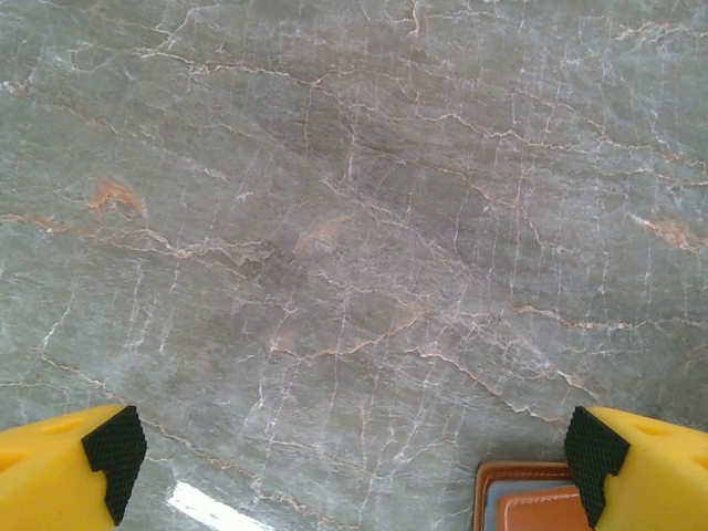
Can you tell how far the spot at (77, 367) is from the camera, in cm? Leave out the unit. 15.7
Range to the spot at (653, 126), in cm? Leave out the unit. 19.8
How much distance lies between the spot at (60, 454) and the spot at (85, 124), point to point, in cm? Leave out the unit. 13.0
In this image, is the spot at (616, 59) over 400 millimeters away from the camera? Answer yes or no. No
